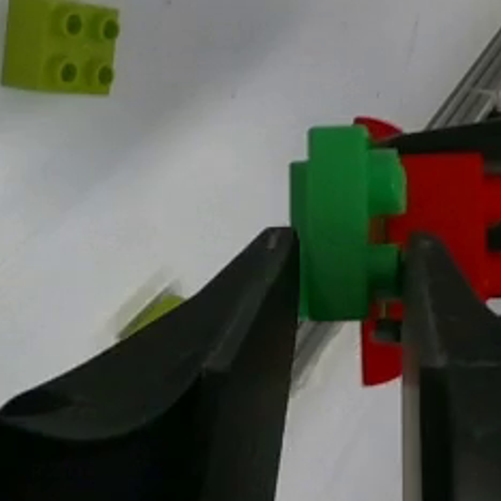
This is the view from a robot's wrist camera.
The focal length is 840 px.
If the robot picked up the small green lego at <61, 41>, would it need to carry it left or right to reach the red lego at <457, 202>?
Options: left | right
right
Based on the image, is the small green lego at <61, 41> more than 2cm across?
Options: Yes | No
Yes
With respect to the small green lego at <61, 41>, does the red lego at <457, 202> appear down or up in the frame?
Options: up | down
down
